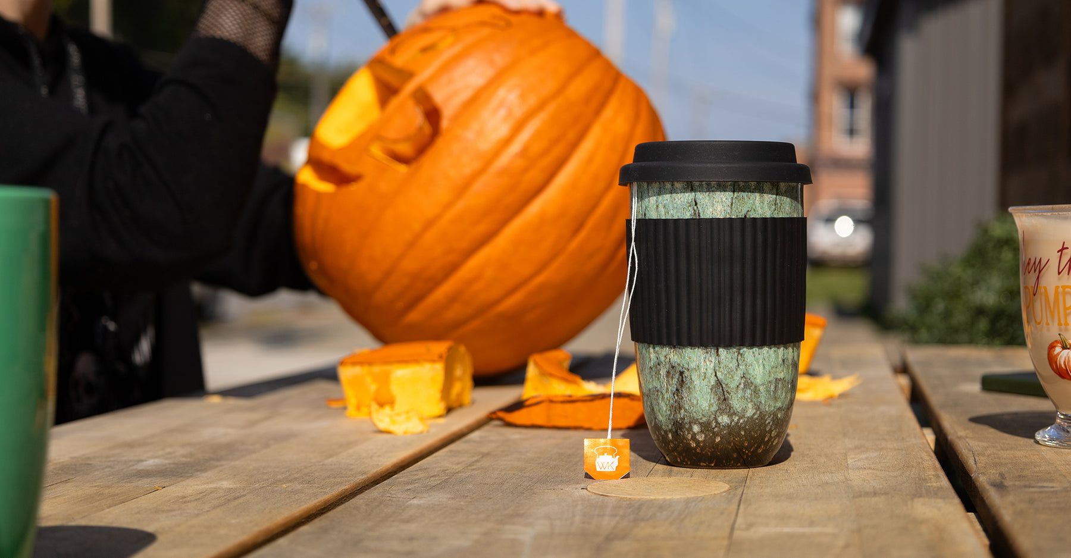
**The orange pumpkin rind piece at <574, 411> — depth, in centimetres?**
~83.0 centimetres

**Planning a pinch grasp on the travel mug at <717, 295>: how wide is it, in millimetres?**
~83 millimetres

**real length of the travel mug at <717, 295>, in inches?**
~6.2 inches

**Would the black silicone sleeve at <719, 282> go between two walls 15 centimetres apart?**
yes

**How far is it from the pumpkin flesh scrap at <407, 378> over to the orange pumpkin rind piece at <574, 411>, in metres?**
~0.106 metres

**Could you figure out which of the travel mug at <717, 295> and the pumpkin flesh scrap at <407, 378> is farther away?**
the pumpkin flesh scrap

